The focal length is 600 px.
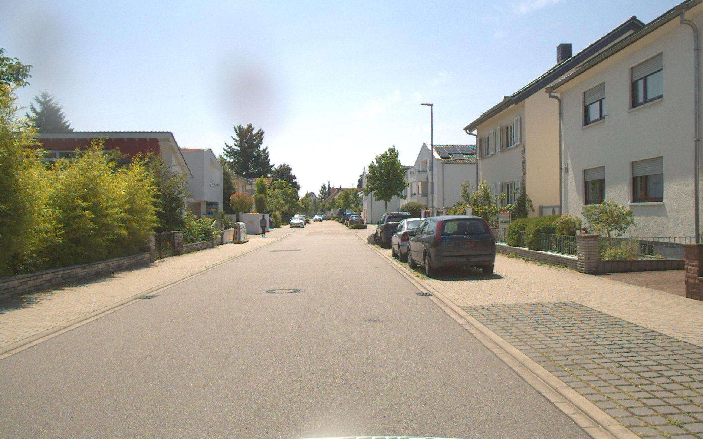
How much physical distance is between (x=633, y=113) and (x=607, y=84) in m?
2.32

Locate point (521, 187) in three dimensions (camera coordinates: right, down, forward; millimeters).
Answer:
(8264, -1461, 29046)

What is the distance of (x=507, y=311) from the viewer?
9855 mm

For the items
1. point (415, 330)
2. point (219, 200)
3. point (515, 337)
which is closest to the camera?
point (515, 337)

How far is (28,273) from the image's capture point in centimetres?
1321

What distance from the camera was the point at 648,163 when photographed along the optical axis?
17880 millimetres

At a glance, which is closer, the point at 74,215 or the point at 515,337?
the point at 515,337

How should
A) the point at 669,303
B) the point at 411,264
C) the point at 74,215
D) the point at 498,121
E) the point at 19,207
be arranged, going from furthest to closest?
the point at 498,121 → the point at 411,264 → the point at 74,215 → the point at 19,207 → the point at 669,303

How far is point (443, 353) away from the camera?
23.4 feet

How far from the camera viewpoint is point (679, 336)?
749 centimetres

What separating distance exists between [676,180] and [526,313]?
30.2ft

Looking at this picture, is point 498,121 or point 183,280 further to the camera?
point 498,121

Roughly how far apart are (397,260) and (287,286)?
9.19 meters

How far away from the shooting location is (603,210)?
17.6 metres

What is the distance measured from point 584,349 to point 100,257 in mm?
13987

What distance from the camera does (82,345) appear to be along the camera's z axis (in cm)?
772

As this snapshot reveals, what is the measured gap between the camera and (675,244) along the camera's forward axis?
16.3 metres

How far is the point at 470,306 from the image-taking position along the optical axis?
10543 mm

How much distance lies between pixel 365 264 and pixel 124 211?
26.1ft

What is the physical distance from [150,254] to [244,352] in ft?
48.4

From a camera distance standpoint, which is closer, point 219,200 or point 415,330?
point 415,330

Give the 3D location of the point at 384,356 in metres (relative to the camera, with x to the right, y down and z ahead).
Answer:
(0.38, 1.51, 6.95)

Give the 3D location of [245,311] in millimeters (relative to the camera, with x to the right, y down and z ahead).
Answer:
(-1783, 1487, 10146)
